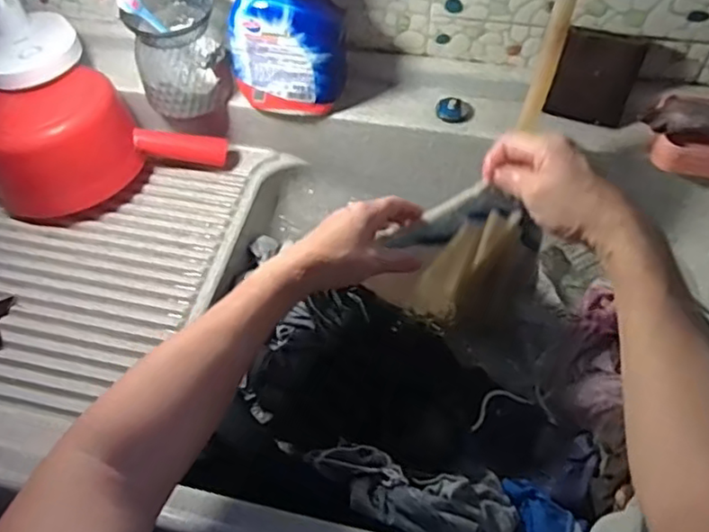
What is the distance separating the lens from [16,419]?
0.564 meters

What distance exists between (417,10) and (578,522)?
1.782ft

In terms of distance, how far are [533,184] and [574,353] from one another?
30.4cm

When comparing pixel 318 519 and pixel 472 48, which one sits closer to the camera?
pixel 318 519

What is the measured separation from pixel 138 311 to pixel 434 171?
0.387 metres

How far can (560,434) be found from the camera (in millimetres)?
683

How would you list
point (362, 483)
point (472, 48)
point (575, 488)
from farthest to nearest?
1. point (472, 48)
2. point (575, 488)
3. point (362, 483)

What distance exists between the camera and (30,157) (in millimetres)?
660

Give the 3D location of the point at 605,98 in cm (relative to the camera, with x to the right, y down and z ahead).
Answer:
(27.6, -18.5, 71.7)

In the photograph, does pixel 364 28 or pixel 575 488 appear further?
pixel 364 28

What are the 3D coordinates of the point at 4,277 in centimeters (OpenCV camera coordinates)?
(-38.2, 1.3, 67.3)

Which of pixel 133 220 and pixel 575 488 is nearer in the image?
pixel 575 488

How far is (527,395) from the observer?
71.7cm

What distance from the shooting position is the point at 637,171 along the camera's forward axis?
72.7cm

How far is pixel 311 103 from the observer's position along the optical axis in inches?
28.77

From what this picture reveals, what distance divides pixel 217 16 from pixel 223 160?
173 millimetres

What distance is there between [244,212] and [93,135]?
0.191m

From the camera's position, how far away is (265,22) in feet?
2.166

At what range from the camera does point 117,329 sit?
0.647 metres

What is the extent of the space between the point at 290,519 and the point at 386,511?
0.261 ft

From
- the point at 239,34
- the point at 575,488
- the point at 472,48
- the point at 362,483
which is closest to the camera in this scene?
the point at 362,483

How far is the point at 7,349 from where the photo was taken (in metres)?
0.618

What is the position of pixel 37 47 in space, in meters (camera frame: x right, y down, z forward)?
(-0.376, -0.259, 0.726)
